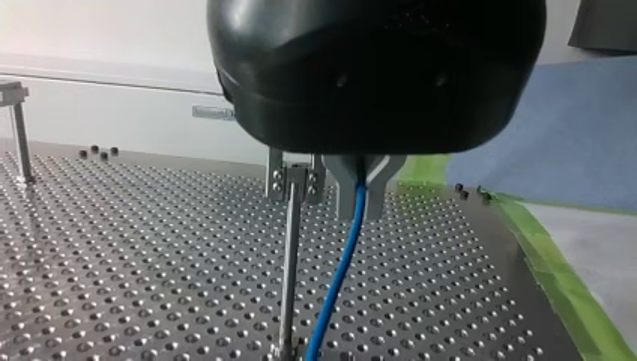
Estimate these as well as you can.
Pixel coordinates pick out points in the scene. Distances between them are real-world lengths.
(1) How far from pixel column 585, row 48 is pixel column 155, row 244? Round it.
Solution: 115cm
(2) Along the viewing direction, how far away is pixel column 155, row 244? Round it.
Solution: 41cm
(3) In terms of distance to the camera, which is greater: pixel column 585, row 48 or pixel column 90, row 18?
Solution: Pixel column 90, row 18
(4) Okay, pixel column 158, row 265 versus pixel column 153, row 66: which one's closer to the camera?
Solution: Pixel column 158, row 265
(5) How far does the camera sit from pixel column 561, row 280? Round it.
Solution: 42cm
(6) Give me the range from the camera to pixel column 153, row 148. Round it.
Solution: 114cm
